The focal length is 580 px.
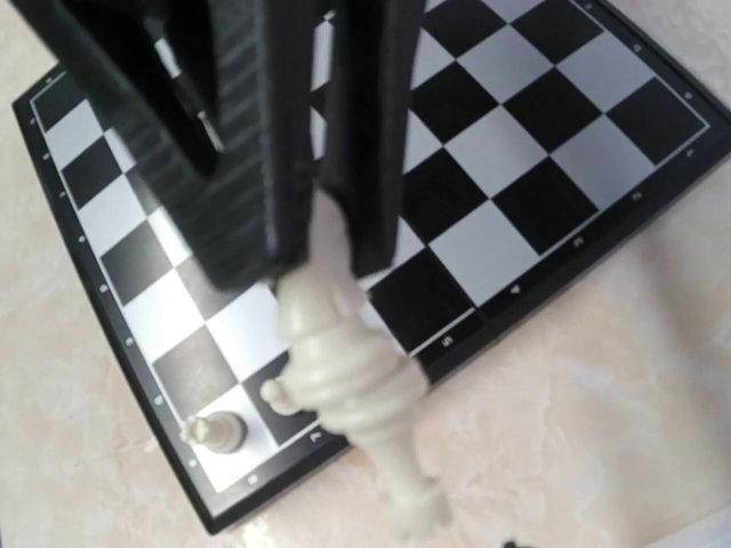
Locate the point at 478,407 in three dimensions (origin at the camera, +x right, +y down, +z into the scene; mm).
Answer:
(47, 53, 228)

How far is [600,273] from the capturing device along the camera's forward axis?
23.1 centimetres

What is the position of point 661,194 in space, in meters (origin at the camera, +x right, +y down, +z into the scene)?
(0.122, -0.032, 0.218)

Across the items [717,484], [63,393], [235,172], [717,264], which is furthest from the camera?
[63,393]

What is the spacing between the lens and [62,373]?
0.276m

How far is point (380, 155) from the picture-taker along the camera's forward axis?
0.280 ft

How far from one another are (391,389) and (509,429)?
0.158 meters

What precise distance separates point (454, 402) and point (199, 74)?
0.168 meters

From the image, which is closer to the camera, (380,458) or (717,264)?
(380,458)

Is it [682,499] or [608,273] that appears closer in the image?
[682,499]

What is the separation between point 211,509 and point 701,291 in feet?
0.722

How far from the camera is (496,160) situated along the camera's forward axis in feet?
0.779

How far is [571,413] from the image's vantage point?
21.9 centimetres

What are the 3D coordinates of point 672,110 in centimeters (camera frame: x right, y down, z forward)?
(13.3, -7.0, 22.6)

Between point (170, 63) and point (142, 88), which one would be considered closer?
point (142, 88)

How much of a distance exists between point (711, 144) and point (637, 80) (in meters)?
0.042

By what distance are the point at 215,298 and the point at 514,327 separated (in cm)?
12.6

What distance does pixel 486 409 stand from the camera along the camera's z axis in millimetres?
227

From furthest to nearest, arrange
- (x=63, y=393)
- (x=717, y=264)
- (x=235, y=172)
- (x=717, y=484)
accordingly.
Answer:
(x=63, y=393) → (x=717, y=264) → (x=717, y=484) → (x=235, y=172)

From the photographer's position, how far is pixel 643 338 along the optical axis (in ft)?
0.723

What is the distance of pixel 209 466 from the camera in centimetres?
22.9

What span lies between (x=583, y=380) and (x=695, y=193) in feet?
0.316

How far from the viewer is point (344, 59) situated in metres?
0.087
